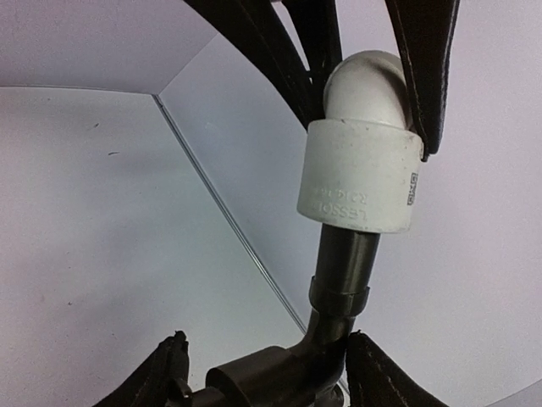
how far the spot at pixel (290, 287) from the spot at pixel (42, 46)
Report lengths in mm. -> 670 millimeters
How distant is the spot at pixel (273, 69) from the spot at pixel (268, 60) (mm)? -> 4 millimeters
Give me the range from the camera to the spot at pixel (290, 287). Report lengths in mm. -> 638 millimeters
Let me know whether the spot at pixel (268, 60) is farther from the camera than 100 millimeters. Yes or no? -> No
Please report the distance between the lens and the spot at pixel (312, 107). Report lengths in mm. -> 98 millimeters
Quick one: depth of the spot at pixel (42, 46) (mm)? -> 313 millimeters
